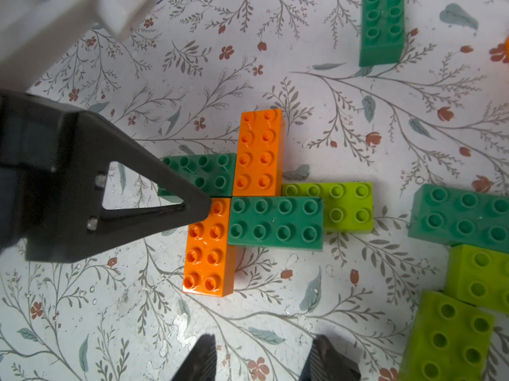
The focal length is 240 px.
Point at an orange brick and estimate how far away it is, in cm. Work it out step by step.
Pixel: (211, 257)
Opposite edges: (187, 243), (236, 248)
Size in the image = √((236 - 187)² + (248 - 243)²) = 49 px
Real size ≈ 3.6 cm
Depth = focal length · real size / size in the image = 240 · 3.6 / 49 = 17.6 cm
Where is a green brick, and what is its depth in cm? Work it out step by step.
Pixel: (455, 216)
Opposite edges: (475, 245), (483, 193)
Size in the image = √((483 - 475)² + (245 - 193)²) = 53 px
Real size ≈ 3.1 cm
Depth = focal length · real size / size in the image = 240 · 3.1 / 53 = 14.0 cm
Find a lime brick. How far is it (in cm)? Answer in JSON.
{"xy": [346, 198], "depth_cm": 17.0}
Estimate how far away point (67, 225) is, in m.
0.105
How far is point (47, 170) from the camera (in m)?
0.086
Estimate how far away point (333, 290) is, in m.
0.178
